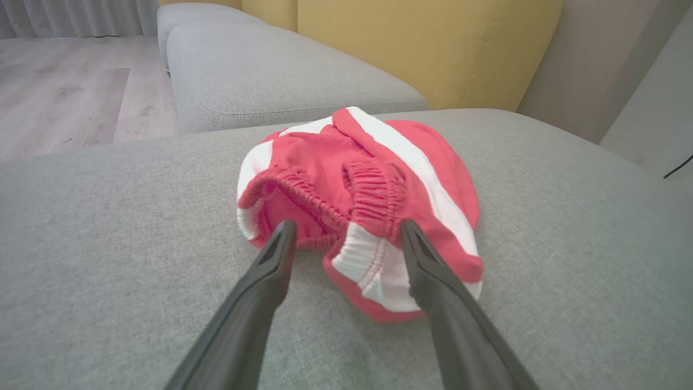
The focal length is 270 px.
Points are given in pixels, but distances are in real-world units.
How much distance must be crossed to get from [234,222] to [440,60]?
2.350 feet

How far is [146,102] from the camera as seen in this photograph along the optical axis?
49.34 inches

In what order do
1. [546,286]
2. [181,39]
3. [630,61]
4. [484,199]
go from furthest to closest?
[181,39], [630,61], [484,199], [546,286]

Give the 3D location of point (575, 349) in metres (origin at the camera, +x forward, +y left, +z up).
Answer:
(0.144, -0.130, -0.081)

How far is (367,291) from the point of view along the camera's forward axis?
106 millimetres

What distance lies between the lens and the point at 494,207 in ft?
0.746

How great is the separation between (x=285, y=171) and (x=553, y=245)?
211 mm

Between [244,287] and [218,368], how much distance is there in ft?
0.073

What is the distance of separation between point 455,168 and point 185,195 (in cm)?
21.0

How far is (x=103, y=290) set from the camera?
0.131m

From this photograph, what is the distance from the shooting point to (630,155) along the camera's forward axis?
0.790 m

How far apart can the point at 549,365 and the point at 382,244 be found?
0.119 m

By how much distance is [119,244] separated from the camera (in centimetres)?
15.4

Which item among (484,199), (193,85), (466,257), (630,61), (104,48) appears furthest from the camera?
(104,48)

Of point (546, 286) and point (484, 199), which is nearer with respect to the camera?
point (546, 286)

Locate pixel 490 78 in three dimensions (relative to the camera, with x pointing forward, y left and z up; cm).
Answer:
(66.5, -36.5, 32.9)

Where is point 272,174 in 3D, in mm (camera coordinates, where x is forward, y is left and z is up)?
(123, 34, 15)

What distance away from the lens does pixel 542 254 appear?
0.635 ft

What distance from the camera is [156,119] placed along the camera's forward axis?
112.4cm

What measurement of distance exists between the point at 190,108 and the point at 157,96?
3.756 ft

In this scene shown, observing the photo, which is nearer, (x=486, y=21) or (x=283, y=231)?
(x=283, y=231)

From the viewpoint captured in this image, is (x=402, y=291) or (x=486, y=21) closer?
(x=402, y=291)

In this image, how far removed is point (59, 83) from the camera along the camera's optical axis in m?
1.349
